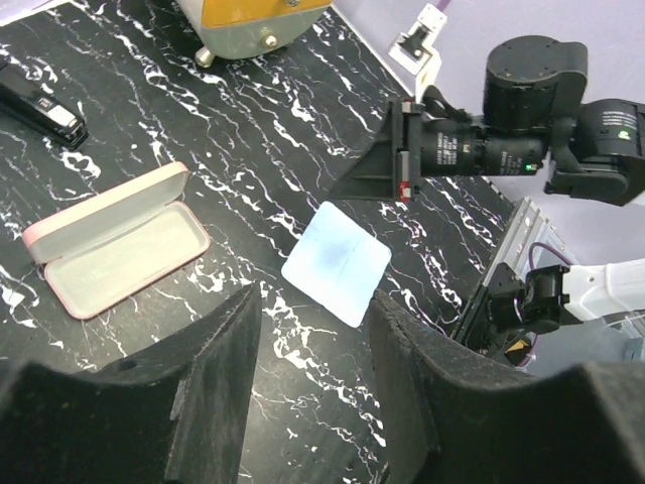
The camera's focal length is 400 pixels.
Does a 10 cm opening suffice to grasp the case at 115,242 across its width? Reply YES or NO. NO.
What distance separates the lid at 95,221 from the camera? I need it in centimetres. 37.7 cm.
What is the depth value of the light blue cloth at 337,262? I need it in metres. 0.562 m.
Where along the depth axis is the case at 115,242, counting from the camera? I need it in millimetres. 436 mm.
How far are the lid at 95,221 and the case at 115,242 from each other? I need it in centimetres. 6.3 cm.
